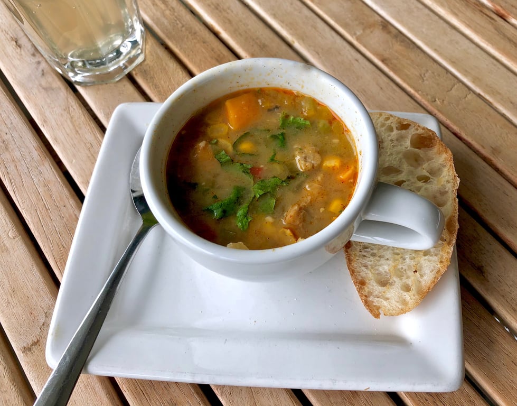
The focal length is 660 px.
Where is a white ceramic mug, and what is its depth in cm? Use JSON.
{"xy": [309, 252], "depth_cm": 30.0}
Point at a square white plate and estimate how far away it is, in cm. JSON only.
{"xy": [240, 312], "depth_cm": 34.4}
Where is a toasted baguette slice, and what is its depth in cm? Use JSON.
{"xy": [425, 179], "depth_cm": 37.9}
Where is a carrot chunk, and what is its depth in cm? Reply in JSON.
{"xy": [242, 110], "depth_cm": 35.7}
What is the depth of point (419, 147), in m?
0.386
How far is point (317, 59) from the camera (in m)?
0.462
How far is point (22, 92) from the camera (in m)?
0.465
